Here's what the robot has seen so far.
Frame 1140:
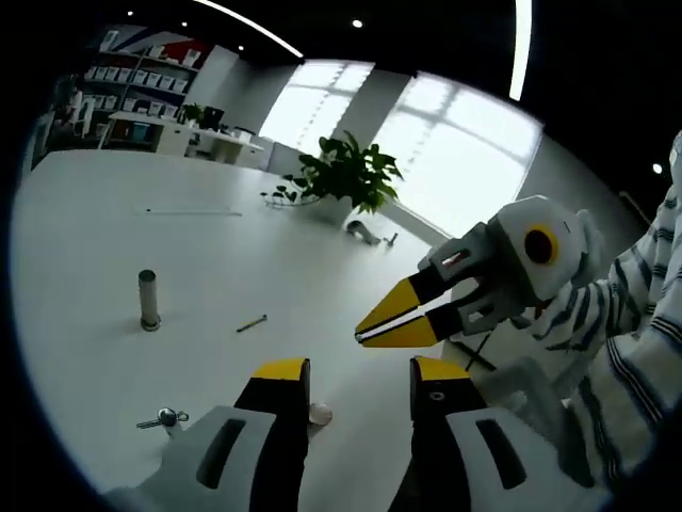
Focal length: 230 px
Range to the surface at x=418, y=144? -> Maybe 90.5 inches.
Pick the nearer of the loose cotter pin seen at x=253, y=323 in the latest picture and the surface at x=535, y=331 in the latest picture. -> I'd say the surface at x=535, y=331 in the latest picture.
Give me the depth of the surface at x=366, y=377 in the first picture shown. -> Roughly 10.8 inches.
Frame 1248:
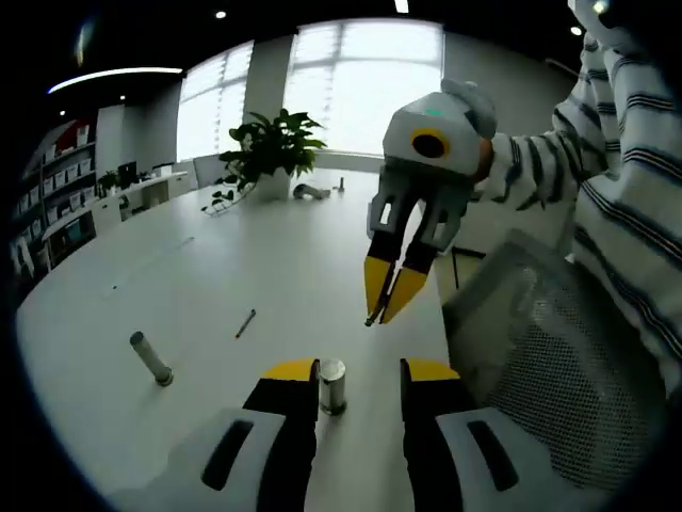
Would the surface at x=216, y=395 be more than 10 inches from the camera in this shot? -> Nope.
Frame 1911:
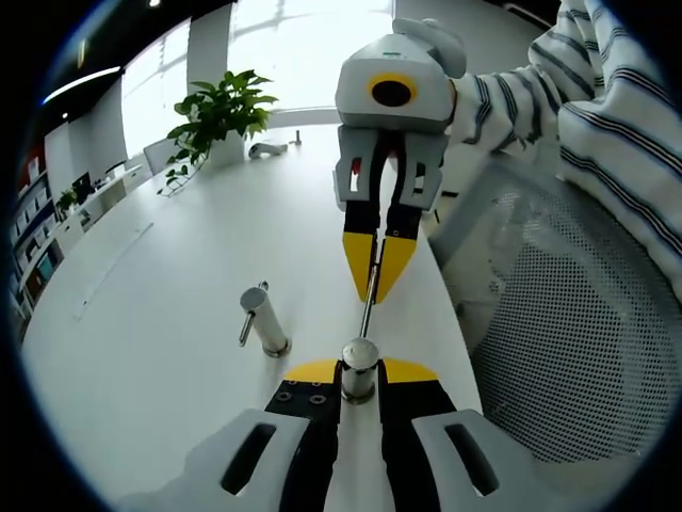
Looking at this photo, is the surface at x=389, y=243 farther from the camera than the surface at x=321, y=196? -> Nope.
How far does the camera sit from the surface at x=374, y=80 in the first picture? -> Around 92.8 inches.
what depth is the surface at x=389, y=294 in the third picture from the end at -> 5.8 inches or so.
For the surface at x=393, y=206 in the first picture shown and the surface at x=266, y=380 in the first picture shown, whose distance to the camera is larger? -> That's the surface at x=393, y=206 in the first picture shown.
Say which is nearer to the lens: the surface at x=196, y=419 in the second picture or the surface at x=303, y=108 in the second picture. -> The surface at x=196, y=419 in the second picture.
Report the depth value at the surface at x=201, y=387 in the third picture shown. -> Estimated at 5.4 inches.
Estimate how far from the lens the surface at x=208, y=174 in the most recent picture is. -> 23.7 inches or so.
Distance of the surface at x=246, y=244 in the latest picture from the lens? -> Somewhere near 11.5 inches.
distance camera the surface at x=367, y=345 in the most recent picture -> The depth is 4.7 inches.
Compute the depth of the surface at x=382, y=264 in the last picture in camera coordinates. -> About 5.7 inches from the camera.
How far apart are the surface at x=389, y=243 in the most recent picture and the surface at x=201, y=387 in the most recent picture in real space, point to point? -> Roughly 7.6 inches.
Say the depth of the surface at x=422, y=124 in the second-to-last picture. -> Maybe 4.9 inches.
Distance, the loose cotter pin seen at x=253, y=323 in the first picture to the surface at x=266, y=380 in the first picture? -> Around 8.2 inches.
